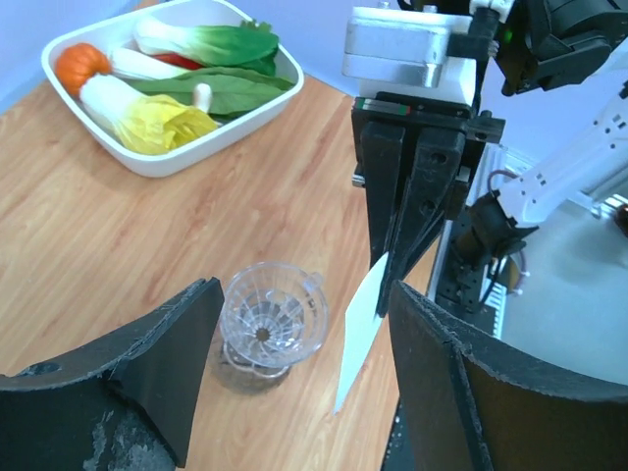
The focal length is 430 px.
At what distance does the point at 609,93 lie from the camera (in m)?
0.749

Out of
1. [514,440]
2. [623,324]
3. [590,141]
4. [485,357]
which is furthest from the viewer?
[623,324]

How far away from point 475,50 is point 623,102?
1.337 ft

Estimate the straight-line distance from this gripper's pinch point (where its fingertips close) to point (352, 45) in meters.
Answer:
0.104

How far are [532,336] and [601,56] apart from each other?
0.529 meters

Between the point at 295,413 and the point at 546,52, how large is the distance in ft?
1.513

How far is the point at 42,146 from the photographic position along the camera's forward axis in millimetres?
617

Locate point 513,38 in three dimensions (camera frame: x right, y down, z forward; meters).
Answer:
(0.128, -0.126, 0.274)

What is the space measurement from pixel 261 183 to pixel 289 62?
0.746ft

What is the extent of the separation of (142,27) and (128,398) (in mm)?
755

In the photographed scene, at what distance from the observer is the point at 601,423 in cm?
4.6

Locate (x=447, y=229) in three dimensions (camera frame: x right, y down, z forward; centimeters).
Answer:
(23.2, -1.1, 74.3)

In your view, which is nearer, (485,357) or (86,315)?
(485,357)

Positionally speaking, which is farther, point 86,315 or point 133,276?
point 133,276

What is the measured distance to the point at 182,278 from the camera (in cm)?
57.7

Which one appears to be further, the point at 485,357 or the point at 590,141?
the point at 590,141

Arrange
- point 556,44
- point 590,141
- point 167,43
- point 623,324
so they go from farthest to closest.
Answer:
point 623,324 → point 167,43 → point 590,141 → point 556,44

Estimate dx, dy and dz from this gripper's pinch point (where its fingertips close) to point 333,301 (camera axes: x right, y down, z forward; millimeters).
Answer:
(32, 78, 471)

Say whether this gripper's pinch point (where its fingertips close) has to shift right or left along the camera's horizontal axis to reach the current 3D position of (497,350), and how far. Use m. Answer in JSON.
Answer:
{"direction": "right", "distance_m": 0.043}

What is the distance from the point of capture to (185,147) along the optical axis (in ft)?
1.926

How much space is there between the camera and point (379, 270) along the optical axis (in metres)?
0.258

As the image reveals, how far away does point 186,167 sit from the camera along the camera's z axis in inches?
25.90

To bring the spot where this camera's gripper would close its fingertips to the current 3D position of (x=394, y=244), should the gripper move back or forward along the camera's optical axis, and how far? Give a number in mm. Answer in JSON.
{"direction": "forward", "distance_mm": 102}

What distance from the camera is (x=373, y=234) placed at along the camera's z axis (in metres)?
0.257

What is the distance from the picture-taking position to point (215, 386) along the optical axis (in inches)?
20.47

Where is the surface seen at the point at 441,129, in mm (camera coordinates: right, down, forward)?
(64, -54, 217)

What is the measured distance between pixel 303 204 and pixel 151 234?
23.9cm
